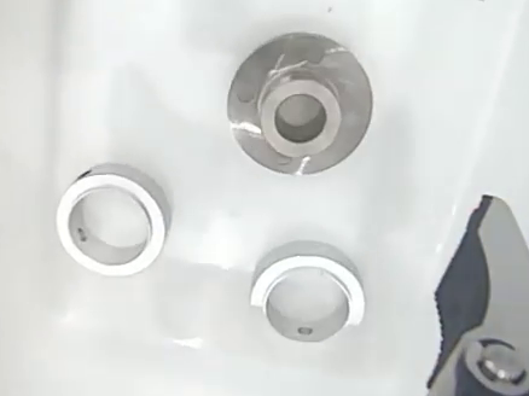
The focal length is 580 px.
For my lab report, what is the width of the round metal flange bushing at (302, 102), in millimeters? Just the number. 54
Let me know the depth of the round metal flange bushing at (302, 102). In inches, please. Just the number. 8.5
